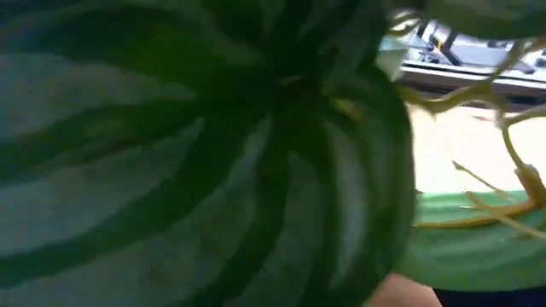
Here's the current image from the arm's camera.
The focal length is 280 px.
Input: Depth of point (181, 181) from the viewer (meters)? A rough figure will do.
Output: about 0.06 meters
